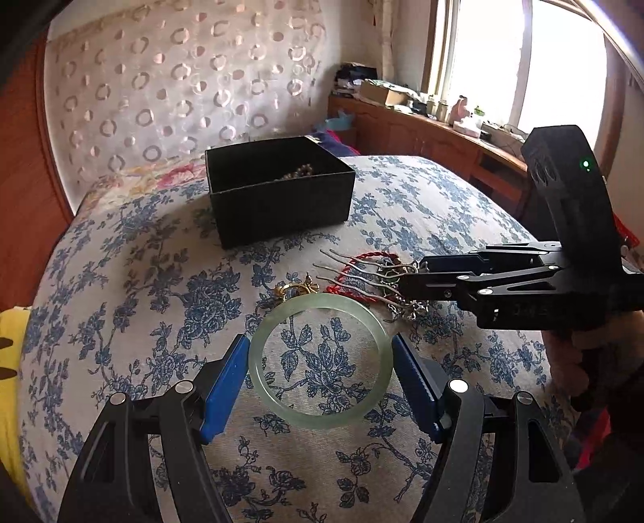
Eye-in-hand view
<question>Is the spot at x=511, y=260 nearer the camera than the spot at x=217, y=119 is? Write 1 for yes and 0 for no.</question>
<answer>1</answer>
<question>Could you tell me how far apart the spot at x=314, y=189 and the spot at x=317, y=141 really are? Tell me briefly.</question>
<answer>52.1 inches or so.</answer>
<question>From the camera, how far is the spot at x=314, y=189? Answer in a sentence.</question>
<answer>The spot at x=314, y=189 sits about 8.0 inches away.</answer>
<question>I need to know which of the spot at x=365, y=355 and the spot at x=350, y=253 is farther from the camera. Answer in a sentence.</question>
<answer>The spot at x=350, y=253 is further away.</answer>
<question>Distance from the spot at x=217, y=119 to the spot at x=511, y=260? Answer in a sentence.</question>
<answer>The distance is about 84.2 inches.</answer>
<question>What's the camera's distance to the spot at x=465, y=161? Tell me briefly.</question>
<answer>Depth: 42.9 inches.</answer>
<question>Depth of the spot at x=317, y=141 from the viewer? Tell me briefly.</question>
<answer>Roughly 51.9 inches from the viewpoint.</answer>
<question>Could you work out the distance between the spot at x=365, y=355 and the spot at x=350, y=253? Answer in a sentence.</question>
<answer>I'd say 3.8 inches.</answer>
